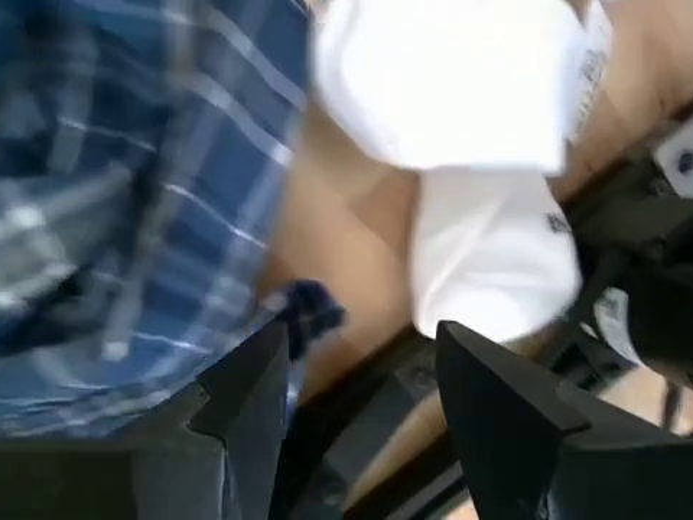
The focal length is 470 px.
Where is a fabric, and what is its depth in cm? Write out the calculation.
Position in the image: (497, 275)
Edge pixels: (412, 253), (576, 260)
Size in pixels = sqrt((576 - 412)^2 + (260 - 253)^2) = 164 px
True size ≈ 6.0 cm
Depth = focal length * true size / size in pixels = 470 * 6.0 / 164 = 17.2 cm
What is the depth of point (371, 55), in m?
0.140
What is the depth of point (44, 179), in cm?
12.2
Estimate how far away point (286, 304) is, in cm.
15.3
